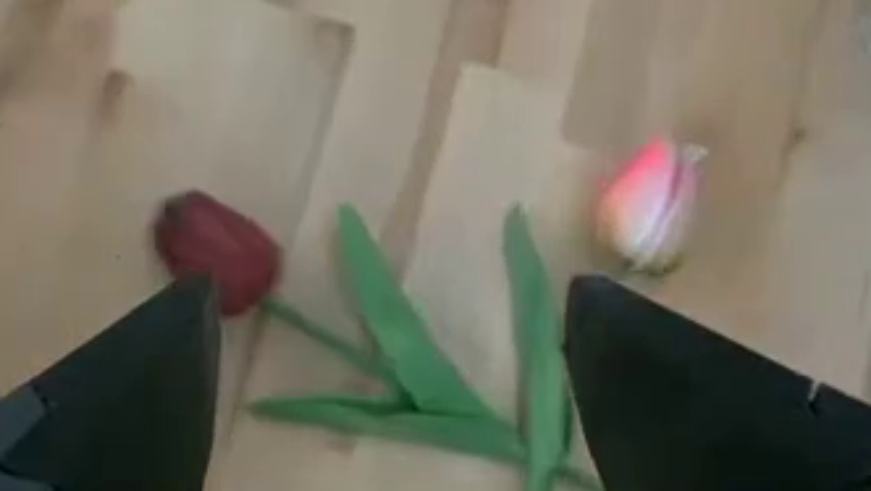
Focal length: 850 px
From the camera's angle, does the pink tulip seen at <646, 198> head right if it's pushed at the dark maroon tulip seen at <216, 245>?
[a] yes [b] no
b
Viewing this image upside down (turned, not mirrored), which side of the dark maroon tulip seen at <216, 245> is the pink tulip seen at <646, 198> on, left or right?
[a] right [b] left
b
